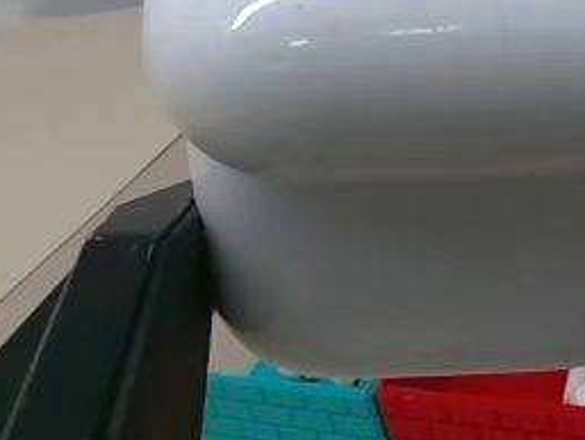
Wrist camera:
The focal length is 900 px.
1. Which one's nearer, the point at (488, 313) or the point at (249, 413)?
point at (488, 313)
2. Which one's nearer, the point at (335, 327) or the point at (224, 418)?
point at (335, 327)
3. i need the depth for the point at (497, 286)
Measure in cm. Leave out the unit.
8.8
